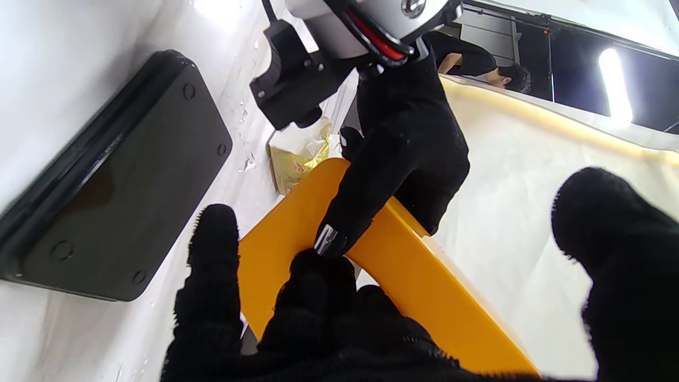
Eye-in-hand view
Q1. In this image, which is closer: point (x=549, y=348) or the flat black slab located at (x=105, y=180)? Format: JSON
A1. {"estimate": "flat black slab located at (x=105, y=180)"}

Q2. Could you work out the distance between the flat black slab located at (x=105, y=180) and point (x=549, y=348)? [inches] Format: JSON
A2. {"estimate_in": 31.3}

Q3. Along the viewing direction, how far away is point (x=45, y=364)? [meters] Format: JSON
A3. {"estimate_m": 0.181}

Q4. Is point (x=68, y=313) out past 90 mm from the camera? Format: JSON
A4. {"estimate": true}

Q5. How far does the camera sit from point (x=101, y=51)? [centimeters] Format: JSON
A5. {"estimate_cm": 15.9}

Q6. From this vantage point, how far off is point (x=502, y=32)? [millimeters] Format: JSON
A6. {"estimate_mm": 3356}

